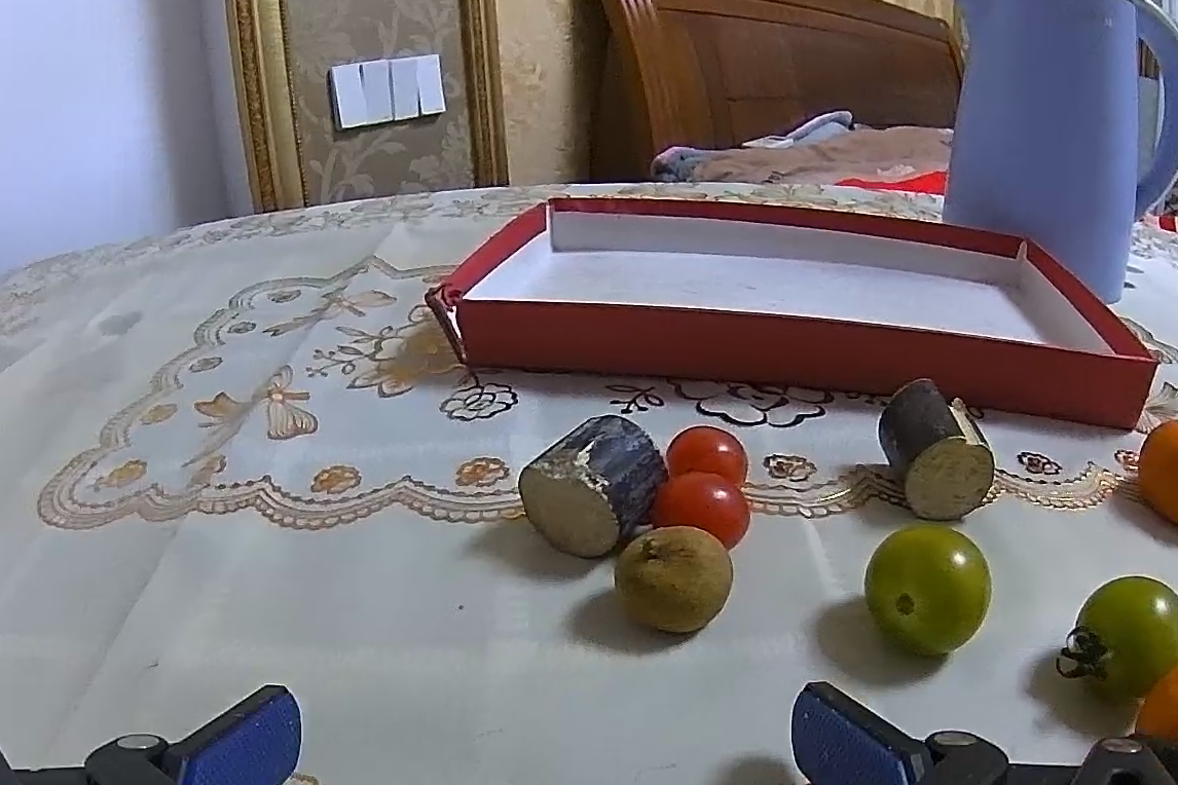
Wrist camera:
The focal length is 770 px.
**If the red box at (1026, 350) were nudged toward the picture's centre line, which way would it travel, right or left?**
Left.

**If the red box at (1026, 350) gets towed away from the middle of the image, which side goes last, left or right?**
Left.

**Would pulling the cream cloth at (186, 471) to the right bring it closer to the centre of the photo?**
Yes.

